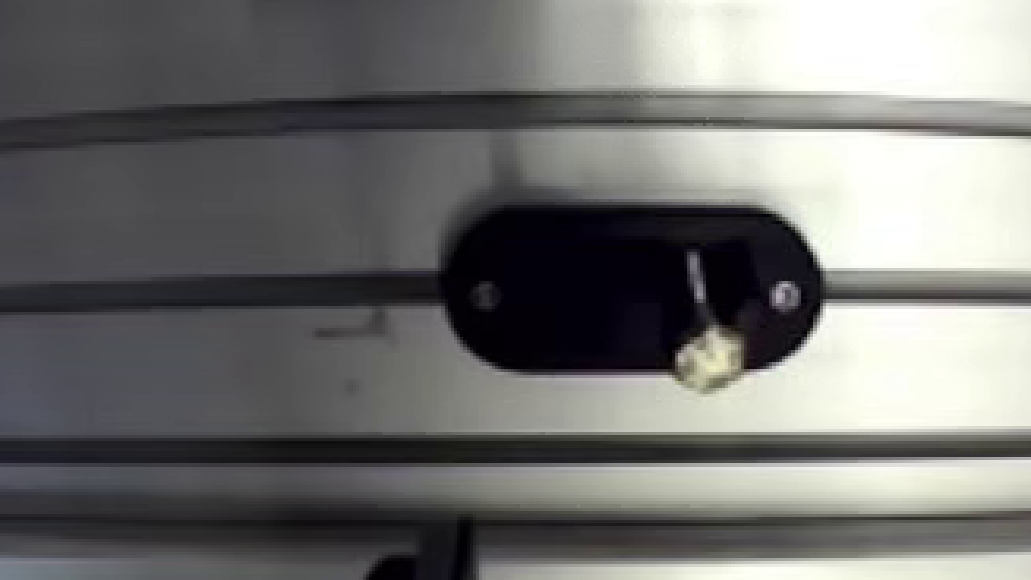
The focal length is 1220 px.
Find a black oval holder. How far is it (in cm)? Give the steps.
Pixel: (572, 282)
Endpoints: (442, 290), (824, 290)
Apparent size = 824 − 442 = 382 px
Physical size ≈ 10.4 cm
Distance from the camera = focal length × physical size / apparent size = 1220 × 10.4 / 382 = 33.2 cm
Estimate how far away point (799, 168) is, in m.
0.33
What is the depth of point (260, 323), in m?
0.34
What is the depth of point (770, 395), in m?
0.35
